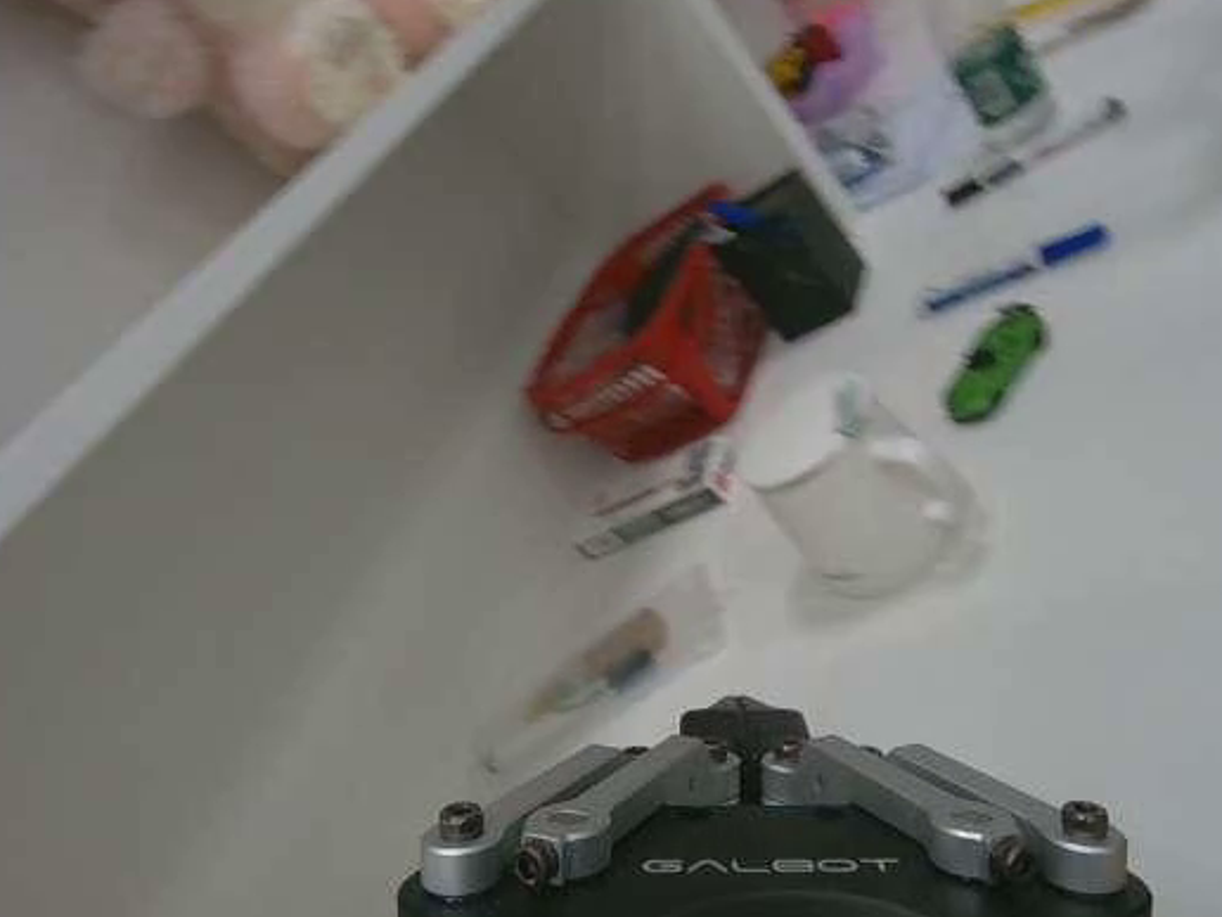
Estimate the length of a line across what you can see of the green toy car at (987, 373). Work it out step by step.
Physical size ≈ 8.2 cm
Edges: (955, 417), (1035, 311)
Apparent size = √((1035 − 955)² + (417 − 311)²) = 133 px
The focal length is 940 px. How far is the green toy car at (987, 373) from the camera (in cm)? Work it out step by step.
Depth = focal length × physical size / apparent size = 940 × 8.2 / 133 = 58.0 cm
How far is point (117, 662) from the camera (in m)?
0.532
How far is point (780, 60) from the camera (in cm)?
118.5
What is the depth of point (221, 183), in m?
0.664
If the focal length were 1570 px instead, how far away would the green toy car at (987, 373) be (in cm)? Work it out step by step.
Depth = focal length × physical size / apparent size = 1570 × 8.2 / 133 = 96.8 cm
